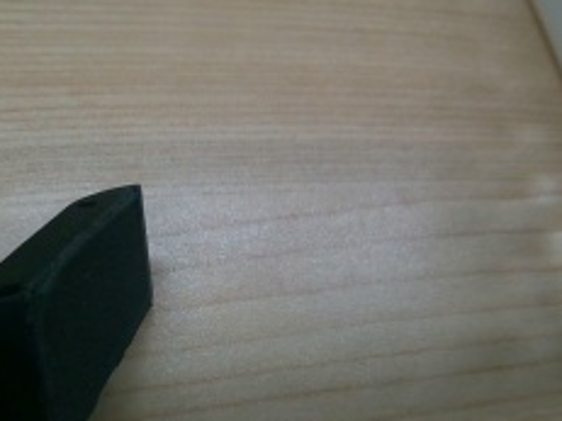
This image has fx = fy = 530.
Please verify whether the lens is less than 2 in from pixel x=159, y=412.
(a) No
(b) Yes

a

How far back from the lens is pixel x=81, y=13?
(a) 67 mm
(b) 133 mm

b

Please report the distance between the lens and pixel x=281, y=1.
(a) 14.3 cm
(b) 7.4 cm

a

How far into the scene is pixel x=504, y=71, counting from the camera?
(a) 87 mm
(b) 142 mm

b

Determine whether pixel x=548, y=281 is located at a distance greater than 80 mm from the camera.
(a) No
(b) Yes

b

